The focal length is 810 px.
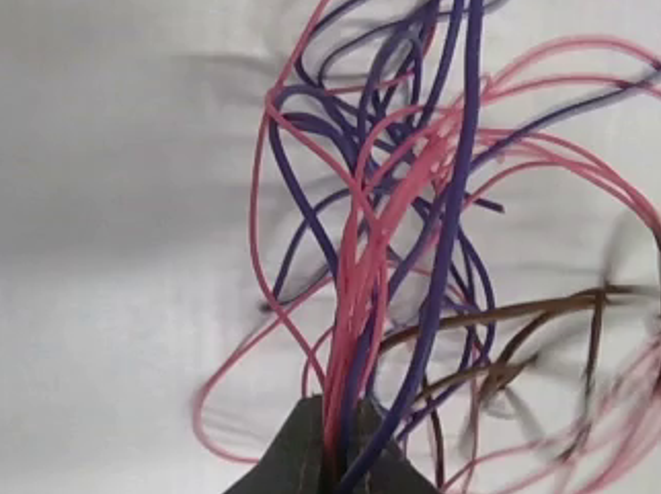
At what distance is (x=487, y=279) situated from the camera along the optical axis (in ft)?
0.701

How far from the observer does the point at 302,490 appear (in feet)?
0.313

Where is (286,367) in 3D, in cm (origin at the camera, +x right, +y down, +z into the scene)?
(-1.3, 3.2, 20.7)

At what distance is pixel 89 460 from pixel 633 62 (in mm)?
172

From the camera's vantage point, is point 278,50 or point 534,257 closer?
point 278,50

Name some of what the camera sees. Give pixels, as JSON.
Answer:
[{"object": "cables", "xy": [454, 228]}]

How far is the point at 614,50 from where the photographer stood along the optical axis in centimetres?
20.5

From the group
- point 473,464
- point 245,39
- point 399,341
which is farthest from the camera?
point 473,464

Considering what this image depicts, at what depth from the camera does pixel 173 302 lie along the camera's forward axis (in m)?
0.194

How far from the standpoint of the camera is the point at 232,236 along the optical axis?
193mm

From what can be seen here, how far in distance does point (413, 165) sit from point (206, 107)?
0.048 m

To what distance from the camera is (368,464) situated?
0.106 metres

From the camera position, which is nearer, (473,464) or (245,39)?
(245,39)

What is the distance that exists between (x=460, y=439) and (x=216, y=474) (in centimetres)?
7.0

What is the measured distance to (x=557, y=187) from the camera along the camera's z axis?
8.33 inches

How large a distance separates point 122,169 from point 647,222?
14.0 cm

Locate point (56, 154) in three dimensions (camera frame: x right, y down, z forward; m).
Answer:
(-0.061, -0.020, 0.177)

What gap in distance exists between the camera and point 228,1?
0.178 meters
